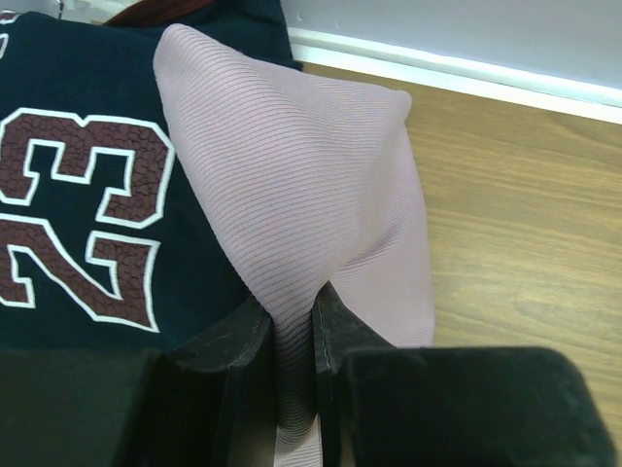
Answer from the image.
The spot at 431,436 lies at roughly 1 in from the camera.
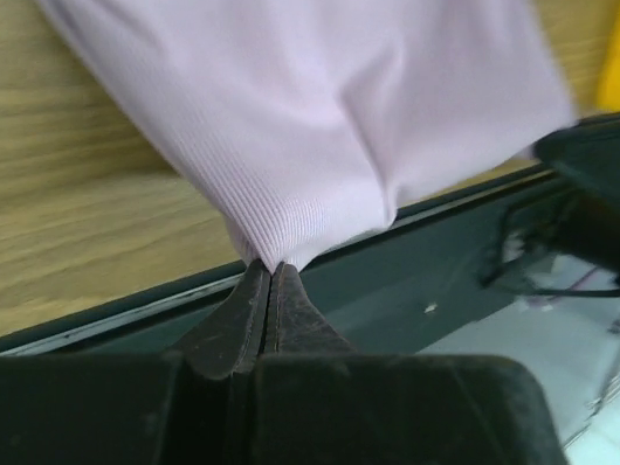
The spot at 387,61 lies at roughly 9 in from the camera.
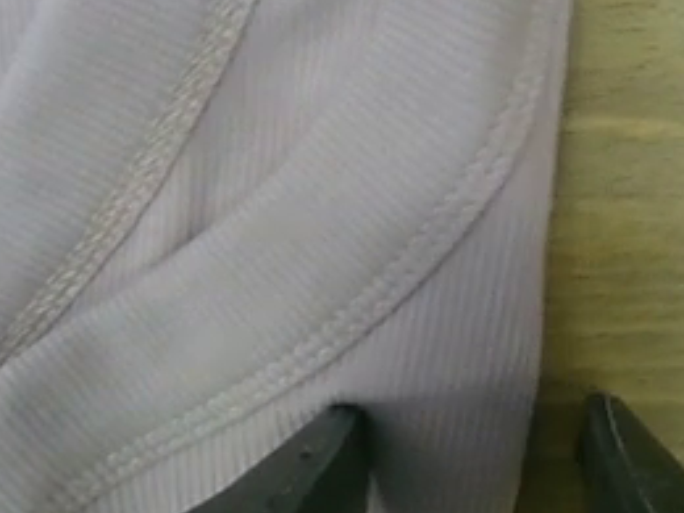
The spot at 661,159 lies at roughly 5 in from the camera.
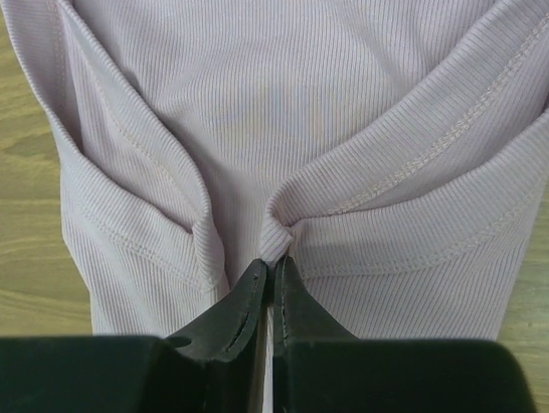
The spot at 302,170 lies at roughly 6 in from the camera.
